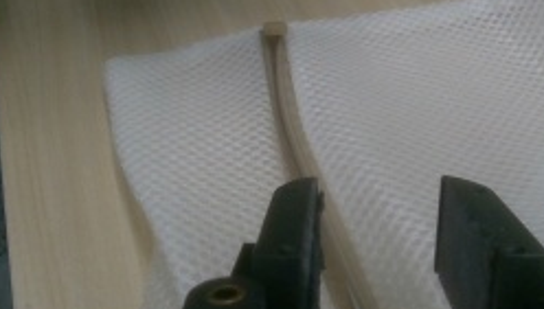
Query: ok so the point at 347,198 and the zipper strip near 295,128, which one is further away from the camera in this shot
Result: the zipper strip near 295,128
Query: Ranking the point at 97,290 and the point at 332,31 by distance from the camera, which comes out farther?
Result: the point at 332,31
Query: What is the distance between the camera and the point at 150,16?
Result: about 0.26 meters
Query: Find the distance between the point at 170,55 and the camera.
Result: about 0.24 meters
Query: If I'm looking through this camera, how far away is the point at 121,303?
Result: about 0.18 meters
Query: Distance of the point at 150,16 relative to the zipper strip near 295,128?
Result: about 0.11 meters
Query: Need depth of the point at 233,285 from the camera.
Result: about 0.07 meters
